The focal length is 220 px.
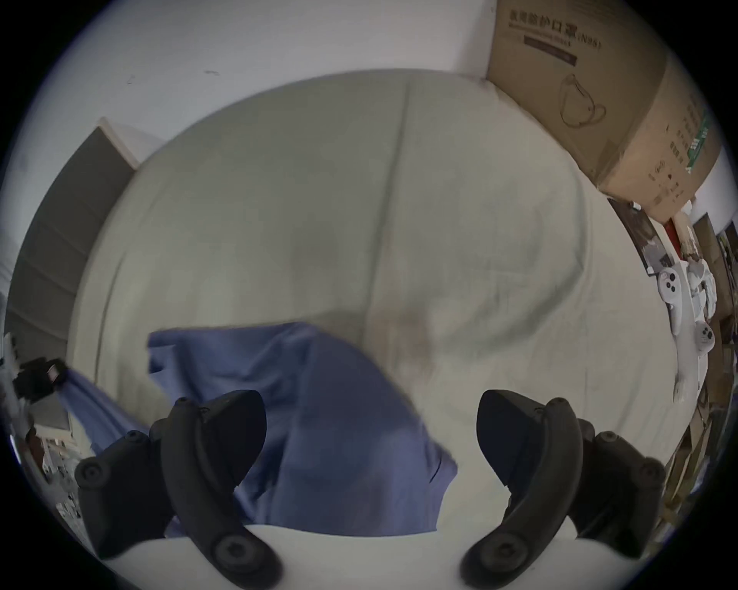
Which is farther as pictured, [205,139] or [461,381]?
[205,139]

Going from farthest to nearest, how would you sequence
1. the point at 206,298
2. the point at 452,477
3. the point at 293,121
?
the point at 293,121, the point at 206,298, the point at 452,477

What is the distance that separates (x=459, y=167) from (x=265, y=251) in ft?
0.76

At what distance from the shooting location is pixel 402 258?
0.17 m

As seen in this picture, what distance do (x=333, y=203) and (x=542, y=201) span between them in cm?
24.6

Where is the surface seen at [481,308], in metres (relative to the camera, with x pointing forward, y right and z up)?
(0.156, 0.088, -0.010)

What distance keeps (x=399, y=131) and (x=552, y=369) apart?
330mm

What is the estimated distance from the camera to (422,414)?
133mm

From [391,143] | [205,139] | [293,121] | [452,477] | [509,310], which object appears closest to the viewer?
[452,477]

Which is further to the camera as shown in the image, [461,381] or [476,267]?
[476,267]

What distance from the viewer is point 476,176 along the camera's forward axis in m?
0.21

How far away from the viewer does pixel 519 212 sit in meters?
0.19

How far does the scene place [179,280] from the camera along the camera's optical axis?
0.619 ft

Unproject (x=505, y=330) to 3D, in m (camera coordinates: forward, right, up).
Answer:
(0.148, 0.107, -0.028)

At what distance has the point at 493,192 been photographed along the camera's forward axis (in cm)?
19.8

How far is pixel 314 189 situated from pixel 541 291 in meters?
0.25

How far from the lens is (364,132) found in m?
0.25

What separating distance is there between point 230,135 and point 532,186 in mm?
534

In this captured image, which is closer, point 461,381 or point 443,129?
point 461,381

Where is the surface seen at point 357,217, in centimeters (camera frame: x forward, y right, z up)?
(19.3, -1.1, 7.2)

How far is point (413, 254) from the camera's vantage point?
17.5cm

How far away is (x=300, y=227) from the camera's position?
19.4cm

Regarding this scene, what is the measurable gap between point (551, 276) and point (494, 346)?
0.325 ft
